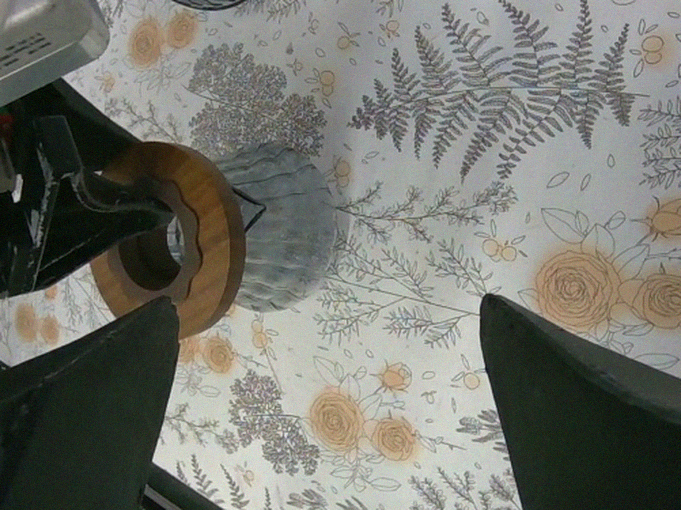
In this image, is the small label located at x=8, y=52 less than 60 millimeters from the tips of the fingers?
no
